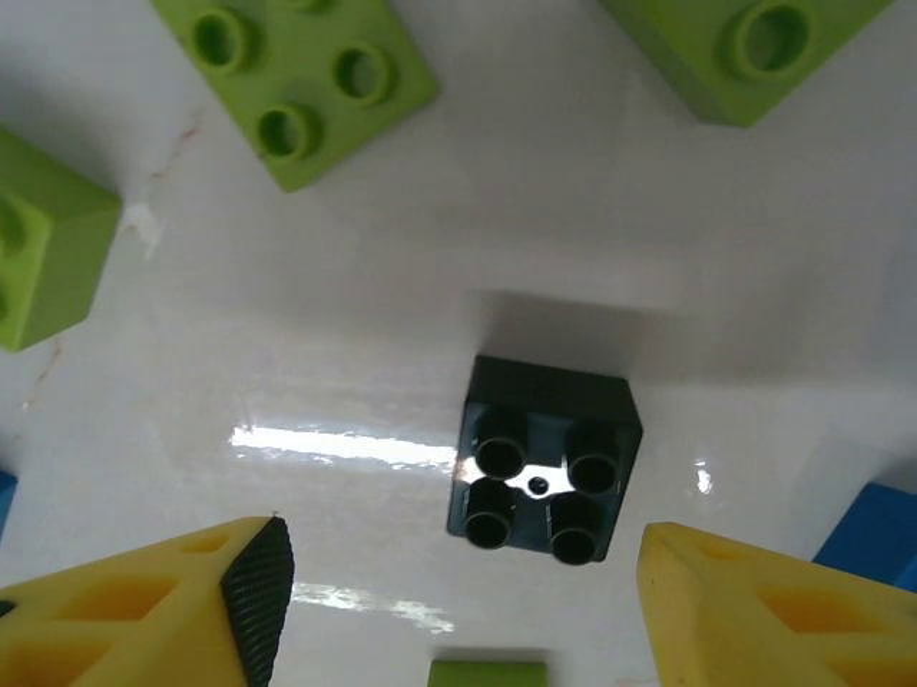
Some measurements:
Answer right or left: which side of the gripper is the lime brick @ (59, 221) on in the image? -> left
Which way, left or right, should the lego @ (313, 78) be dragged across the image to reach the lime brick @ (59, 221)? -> left
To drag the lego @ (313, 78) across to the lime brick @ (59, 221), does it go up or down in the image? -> down
